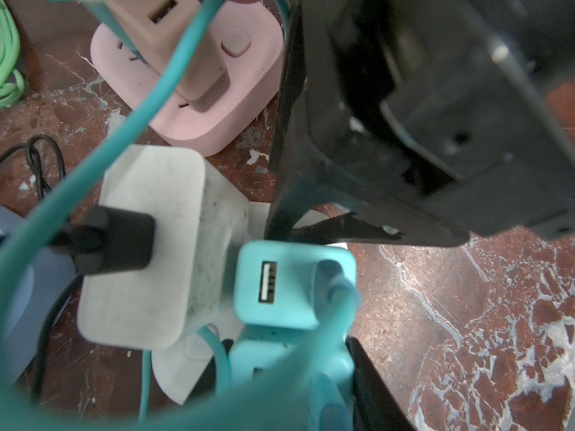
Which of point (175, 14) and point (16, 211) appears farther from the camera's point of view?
point (16, 211)

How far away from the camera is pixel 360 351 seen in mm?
84

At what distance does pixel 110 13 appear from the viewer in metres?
0.107

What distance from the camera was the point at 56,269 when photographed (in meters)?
0.143

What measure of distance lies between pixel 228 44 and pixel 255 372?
0.157 meters

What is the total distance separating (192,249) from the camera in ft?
0.230

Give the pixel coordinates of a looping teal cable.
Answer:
[169,85]

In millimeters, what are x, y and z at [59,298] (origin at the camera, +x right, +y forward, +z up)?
(-134, 146, -46)

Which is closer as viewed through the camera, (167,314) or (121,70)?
(167,314)

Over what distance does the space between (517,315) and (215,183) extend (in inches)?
7.61

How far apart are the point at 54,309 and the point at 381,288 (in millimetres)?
197

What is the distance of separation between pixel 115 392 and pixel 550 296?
0.275m

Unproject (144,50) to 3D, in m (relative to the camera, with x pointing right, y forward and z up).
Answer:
(-0.067, 0.114, 0.072)

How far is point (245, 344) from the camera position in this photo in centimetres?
7.6

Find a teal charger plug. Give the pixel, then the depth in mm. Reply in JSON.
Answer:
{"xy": [252, 355], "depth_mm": 75}

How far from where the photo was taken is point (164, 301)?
0.068 m

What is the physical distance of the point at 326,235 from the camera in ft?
0.343

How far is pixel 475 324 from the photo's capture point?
0.485 feet

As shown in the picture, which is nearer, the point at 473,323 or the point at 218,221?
the point at 218,221
